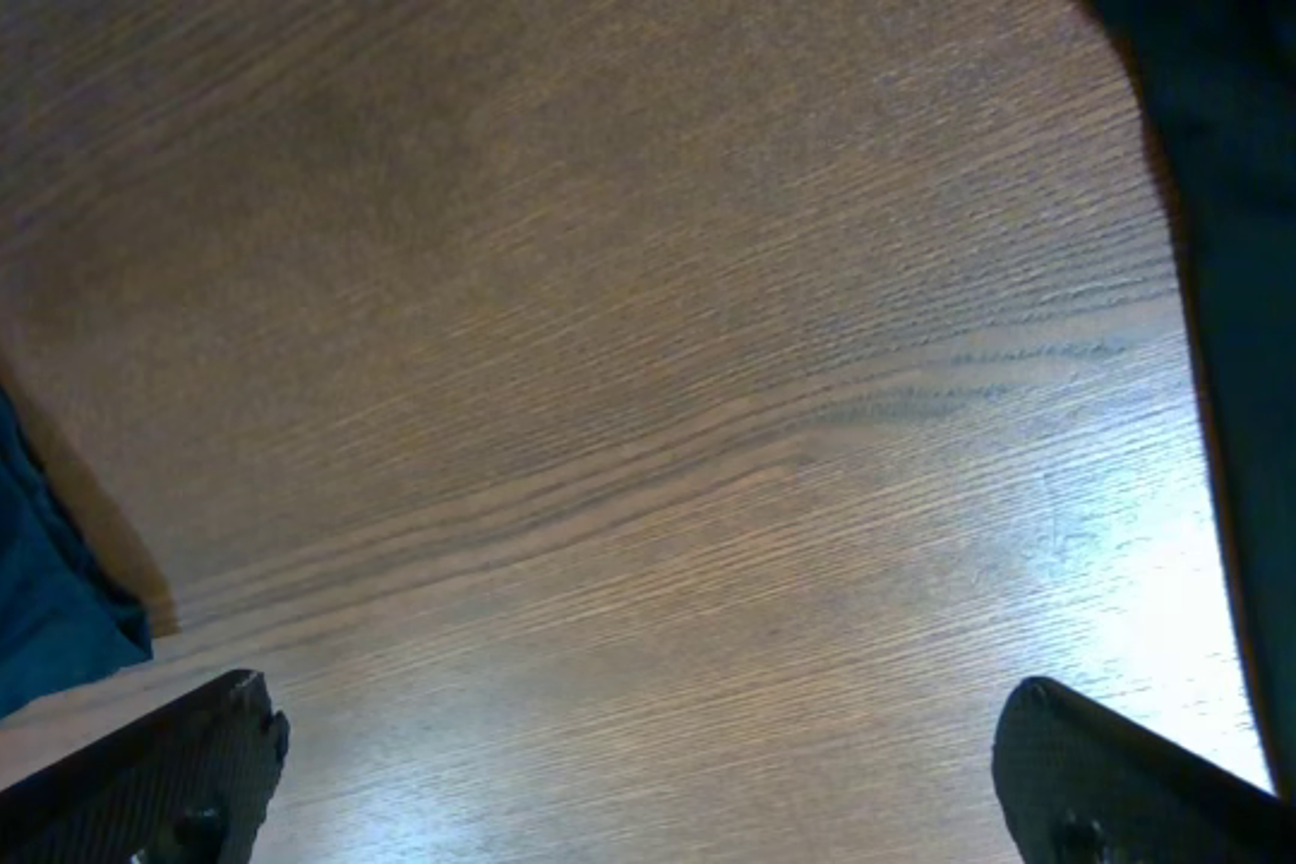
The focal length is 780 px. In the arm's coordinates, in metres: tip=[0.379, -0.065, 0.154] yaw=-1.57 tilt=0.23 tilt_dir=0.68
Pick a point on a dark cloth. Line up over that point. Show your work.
Dark cloth: at (1275, 80)
Going straight down, the gripper lands at: (712, 414)
Error right in the image ≈ 0.141 m
Error up in the image ≈ 0.096 m
Image right, in the arm's axes = (cos(yaw), sin(yaw)) = (cos(-1.57), sin(-1.57)) = (0.001, -1.000)
Image up, in the arm's axes = (-sin(yaw), cos(yaw)) = (1.000, 0.001)
Move = error right · image right + error up · image up = 0.141 · (0.001, -1.000) + 0.096 · (1.000, 0.001) = (0.096, -0.141) m
Target = tip + move = (0.379, -0.065) + (0.096, -0.141) = (0.475, -0.206) m
Length of the move = √(0.096² + (-0.141)²) = 0.171 m
Lined up before moving (within 0.02 m)? 0.171 ≥ 0.02, so no
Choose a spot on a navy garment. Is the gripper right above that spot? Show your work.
Navy garment: at (6, 622)
Going straight down, the gripper lands at: (712, 414)
Error right in the image ≈ -0.286 m
Error up in the image ≈ -0.101 m
Image right, in the arm's axes = (cos(yaw), sin(yaw)) = (cos(-1.57), sin(-1.57)) = (0.001, -1.000)
Image up, in the arm's axes = (-sin(yaw), cos(yaw)) = (1.000, 0.001)
Move = error right · image right + error up · image up = -0.286 · (0.001, -1.000) + (-0.101) · (1.000, 0.001) = (-0.101, 0.286) m
Target = tip + move = (0.379, -0.065) + (-0.101, 0.286) = (0.278, 0.221) m
Length of the move = √((-0.101)² + 0.286²) = 0.303 m
Lined up (within 0.02 m)? 0.303 ≥ 0.02, so no
